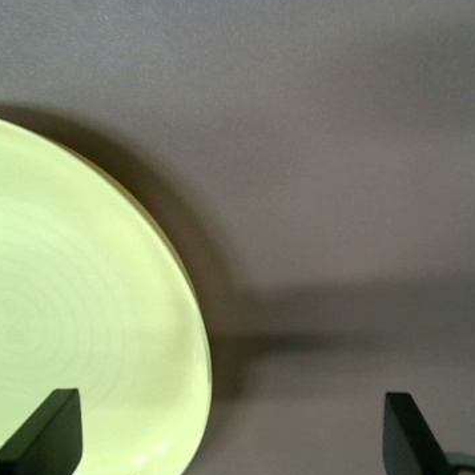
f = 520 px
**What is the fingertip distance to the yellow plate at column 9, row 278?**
10.6 centimeters

